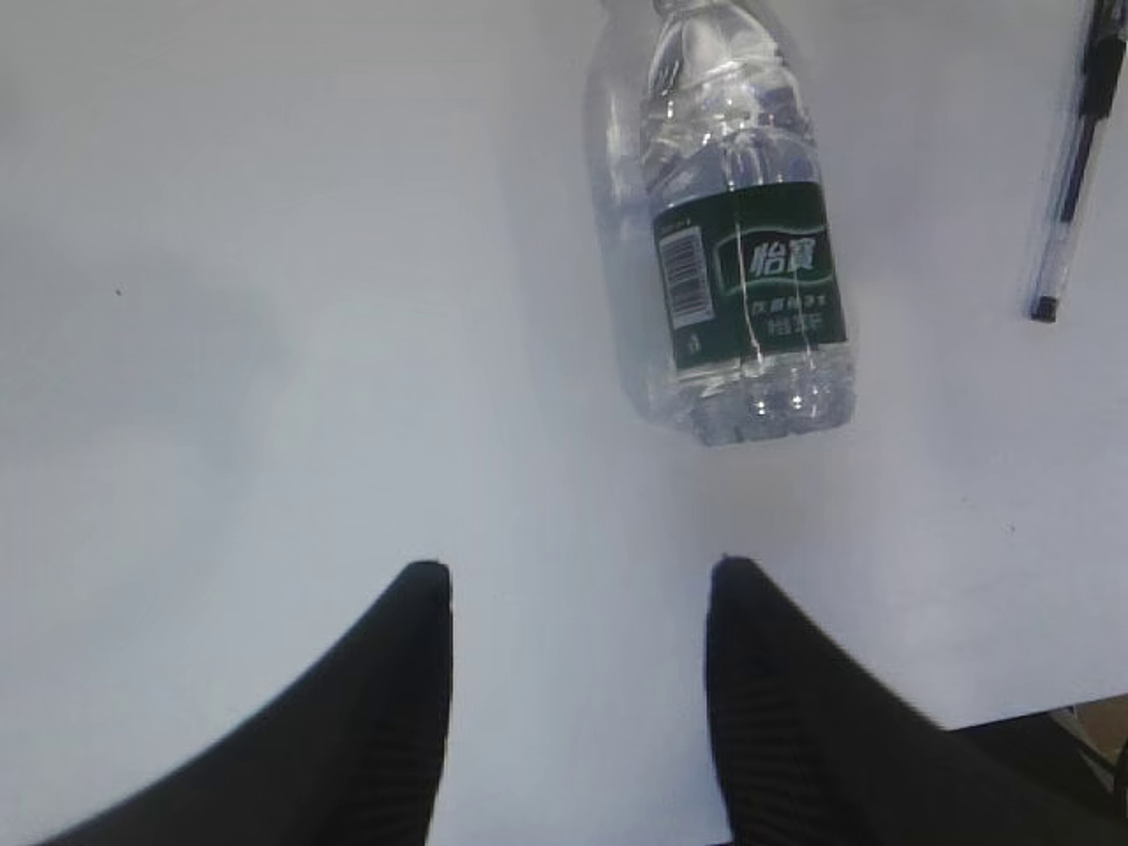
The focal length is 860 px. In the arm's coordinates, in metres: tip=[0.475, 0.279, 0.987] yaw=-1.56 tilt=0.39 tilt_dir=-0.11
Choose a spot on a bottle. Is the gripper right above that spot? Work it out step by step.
Bottle: pixel (762, 356)
Going straight down, the gripper lands at: (546, 487)
Error right in the image ≈ 0.068 m
Error up in the image ≈ 0.047 m
Image right, in the arm's axes = (cos(yaw), sin(yaw)) = (cos(-1.56), sin(-1.56)) = (0.011, -1.000)
Image up, in the arm's axes = (-sin(yaw), cos(yaw)) = (1.000, 0.011)
Move = error right × image right + error up × image up = 0.068 × (0.011, -1.000) + 0.047 × (1.000, 0.011) = (0.048, -0.067) m
Target = tip + move = (0.475, 0.279) + (0.048, -0.067) = (0.523, 0.212) m
Distance to move = √(0.048² + (-0.067)²) = 0.082 m
Lined up (within 0.02 m)? 0.082 ≥ 0.02, so no
